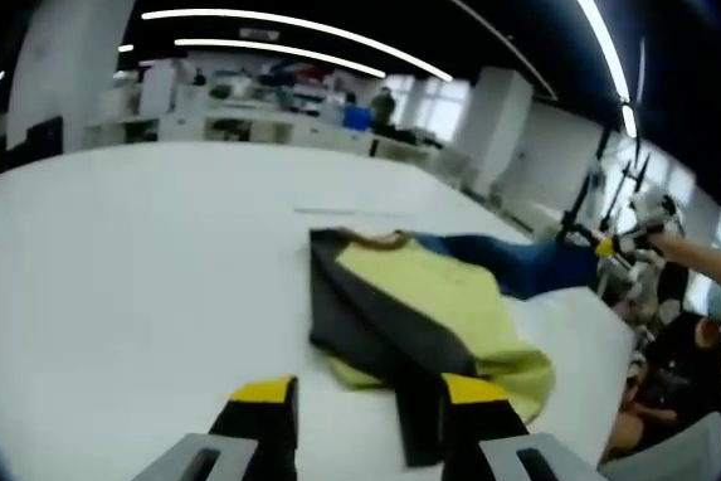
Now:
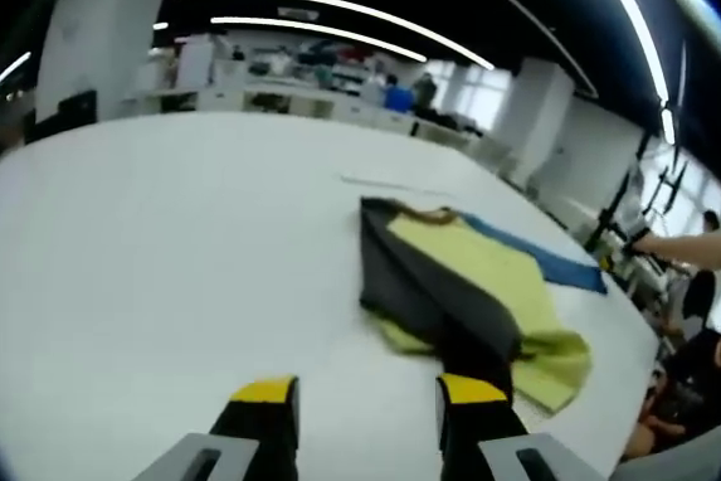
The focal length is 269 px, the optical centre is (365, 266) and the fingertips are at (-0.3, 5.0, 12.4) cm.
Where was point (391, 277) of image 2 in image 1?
[339, 312]
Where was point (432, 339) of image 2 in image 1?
[380, 373]
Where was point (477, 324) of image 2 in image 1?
[426, 354]
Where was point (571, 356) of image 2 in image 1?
[532, 373]
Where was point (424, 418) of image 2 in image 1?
[383, 447]
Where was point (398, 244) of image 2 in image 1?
[346, 278]
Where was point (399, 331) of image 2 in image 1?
[348, 367]
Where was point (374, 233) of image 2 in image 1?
[322, 268]
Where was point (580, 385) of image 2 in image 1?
[544, 400]
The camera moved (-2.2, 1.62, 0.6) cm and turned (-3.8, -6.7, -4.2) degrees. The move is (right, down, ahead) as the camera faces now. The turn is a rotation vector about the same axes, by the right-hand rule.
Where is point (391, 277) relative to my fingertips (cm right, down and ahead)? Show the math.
In image 1: (339, 312)
Lens distortion: small
Without the rotation = (339, 312) rotated by (3.8, 6.7, 4.2) degrees = (368, 293)
Shift in x = 368 − 391 = -23 px
Pixels from centre = 368 − 365 = 3 px
Depth = (focal length × move right − pixels from centre × move ahead) ÷ shift = (269 × (-2.2) − 3 × 0.6) ÷ (-23) = (-591.8 − 1.8) ÷ (-23) = -593.6 ÷ (-23) = 25.8 cm
Right of the camera = (x − centre x) × depth ÷ focal length = (391 − 365) × 25.8 ÷ 269 = 2.5 cm
Down from the camera = (y − centre y) × depth ÷ focal length = (277 − 266) × 25.8 ÷ 269 = 1.1 cm
Offset = (right, down, depth) − fingertips = (2.5, 1.1, 25.8) − (-0.3, 5.0, 12.4) = (2.8, -3.9, 13.4) cm
Is that point where the fingertips would close? no
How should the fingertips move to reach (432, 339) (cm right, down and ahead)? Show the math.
In image 1: (380, 373)
Lens distortion: too large to triangulate
Depth ≈ 20.8 cm
Right of the camera ≈ 5.4 cm
Down from the camera ≈ 5.9 cm
Offset = (right, down, depth) − fingertips = (5.4, 5.9, 20.8) − (-0.3, 5.0, 12.4) = (5.7, 0.9, 8.4) cm
Is that point where the fingertips would close? no
